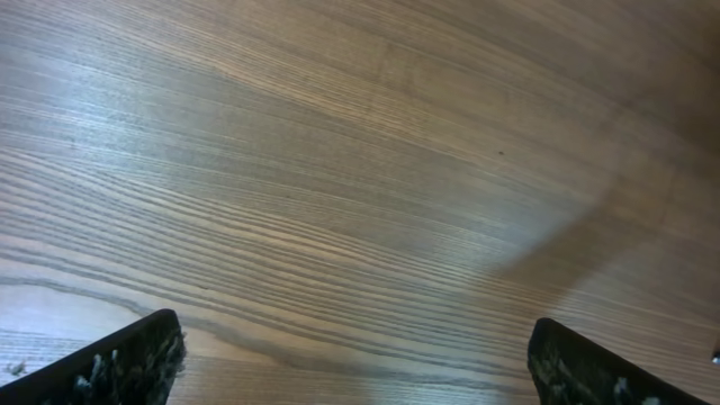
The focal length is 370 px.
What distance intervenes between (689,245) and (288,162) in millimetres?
612

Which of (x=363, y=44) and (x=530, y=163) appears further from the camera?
(x=530, y=163)

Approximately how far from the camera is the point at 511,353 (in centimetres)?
46.0

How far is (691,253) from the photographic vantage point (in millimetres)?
554

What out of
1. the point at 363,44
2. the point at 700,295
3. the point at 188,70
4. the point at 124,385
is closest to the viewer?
the point at 124,385

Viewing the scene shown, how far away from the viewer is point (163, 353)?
0.087 metres

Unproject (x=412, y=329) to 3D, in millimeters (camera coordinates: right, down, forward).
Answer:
(59, 145, 421)

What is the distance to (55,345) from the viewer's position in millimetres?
322

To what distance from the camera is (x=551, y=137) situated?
47.7 centimetres

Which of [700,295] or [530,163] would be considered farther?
[700,295]

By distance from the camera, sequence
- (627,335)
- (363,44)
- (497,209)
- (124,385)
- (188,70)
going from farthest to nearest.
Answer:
(627,335) > (497,209) > (363,44) > (188,70) > (124,385)

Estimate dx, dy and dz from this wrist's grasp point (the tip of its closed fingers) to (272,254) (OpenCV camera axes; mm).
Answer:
(-89, 19, 280)

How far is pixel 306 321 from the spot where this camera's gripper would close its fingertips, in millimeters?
310

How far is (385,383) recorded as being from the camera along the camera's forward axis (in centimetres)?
41.2

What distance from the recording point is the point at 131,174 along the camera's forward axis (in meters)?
0.338

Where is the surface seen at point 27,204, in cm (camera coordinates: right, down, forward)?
(-29.0, 0.1, 31.5)

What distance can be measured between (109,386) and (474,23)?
48.9 centimetres

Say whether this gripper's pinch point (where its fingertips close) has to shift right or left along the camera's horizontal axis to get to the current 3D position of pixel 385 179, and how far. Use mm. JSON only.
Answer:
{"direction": "right", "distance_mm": 28}

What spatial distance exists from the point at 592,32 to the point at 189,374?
646 mm

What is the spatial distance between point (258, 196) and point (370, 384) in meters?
0.242

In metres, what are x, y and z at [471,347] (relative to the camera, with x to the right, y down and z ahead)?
(0.136, 0.175, 0.444)

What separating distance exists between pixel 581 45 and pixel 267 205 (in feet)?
1.523

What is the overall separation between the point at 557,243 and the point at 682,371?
0.313 metres

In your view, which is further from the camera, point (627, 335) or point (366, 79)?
point (627, 335)

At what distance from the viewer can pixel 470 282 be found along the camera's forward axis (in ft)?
1.452

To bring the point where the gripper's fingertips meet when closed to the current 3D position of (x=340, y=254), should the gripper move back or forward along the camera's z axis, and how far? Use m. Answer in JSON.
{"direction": "forward", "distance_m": 0.300}

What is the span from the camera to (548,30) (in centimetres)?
47.4
